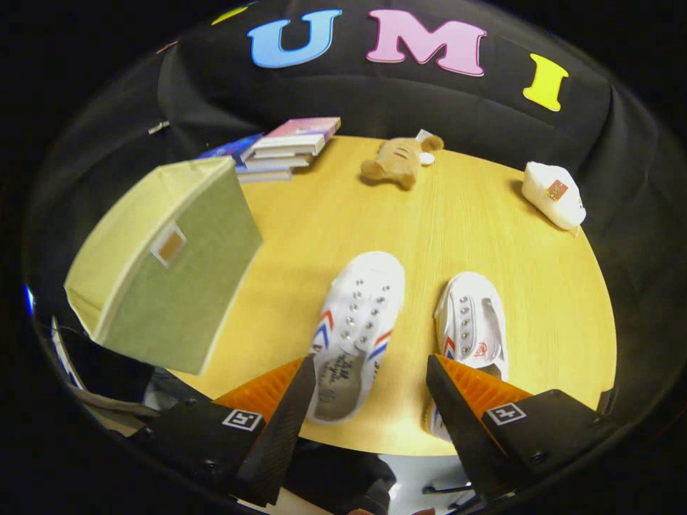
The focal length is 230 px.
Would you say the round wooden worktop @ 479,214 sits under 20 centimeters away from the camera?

nope

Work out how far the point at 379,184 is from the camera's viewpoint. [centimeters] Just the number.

46.0

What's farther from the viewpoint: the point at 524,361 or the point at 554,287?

point at 554,287

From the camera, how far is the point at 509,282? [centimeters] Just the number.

29.1

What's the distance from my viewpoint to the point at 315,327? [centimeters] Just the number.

27.4

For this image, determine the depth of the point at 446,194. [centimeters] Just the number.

43.1

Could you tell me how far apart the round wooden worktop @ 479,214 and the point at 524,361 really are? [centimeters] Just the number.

31.2

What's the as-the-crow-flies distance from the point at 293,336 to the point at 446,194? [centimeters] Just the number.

40.7

